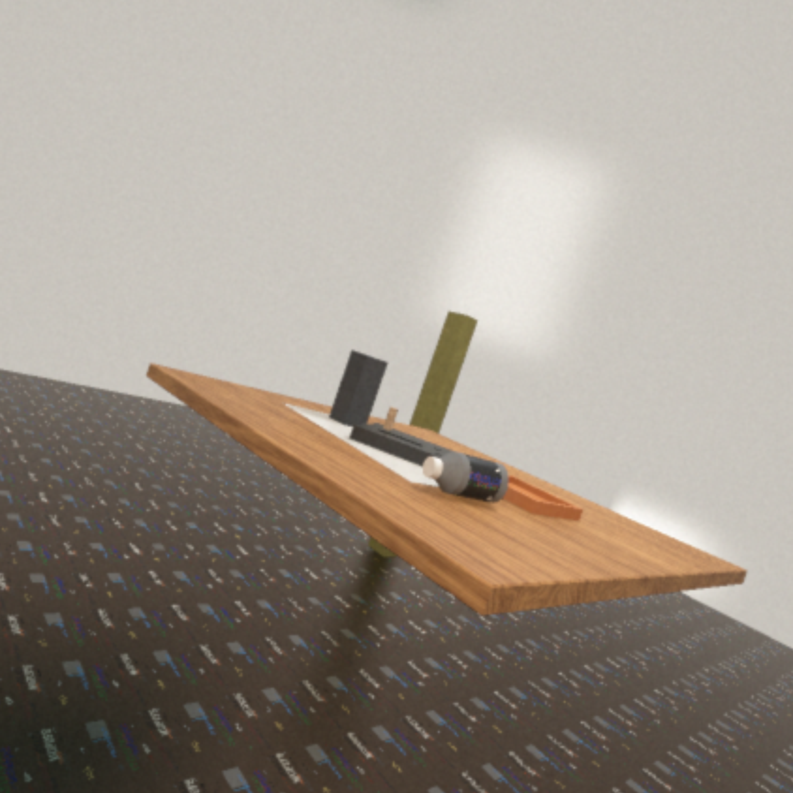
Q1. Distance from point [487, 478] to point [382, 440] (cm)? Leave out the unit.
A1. 24.5

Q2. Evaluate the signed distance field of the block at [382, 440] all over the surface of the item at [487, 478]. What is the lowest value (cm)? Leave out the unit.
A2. 10.2

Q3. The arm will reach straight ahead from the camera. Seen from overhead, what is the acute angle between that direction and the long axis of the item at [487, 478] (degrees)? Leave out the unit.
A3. 60

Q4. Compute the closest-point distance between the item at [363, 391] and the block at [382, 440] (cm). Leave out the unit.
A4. 4.0

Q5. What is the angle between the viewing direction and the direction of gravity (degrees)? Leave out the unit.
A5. 87

